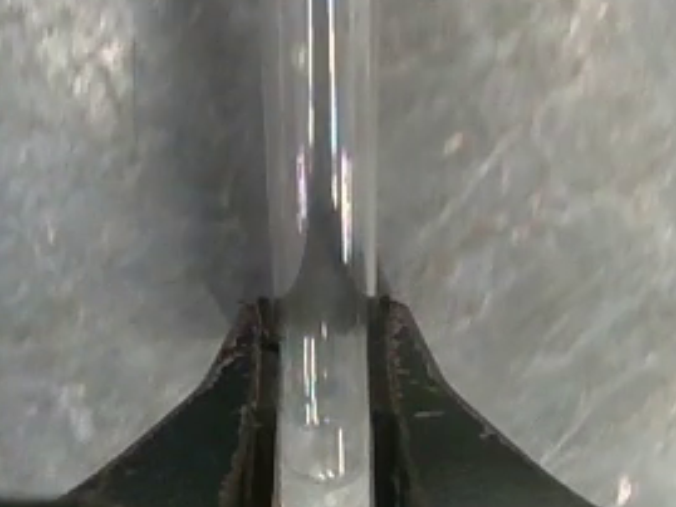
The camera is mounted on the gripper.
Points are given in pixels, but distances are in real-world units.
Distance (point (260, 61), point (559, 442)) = 0.083 meters.
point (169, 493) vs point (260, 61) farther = Point (260, 61).
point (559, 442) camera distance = 0.168 meters.
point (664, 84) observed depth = 0.140 meters.
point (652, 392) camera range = 0.164 meters.
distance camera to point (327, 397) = 0.158 meters.
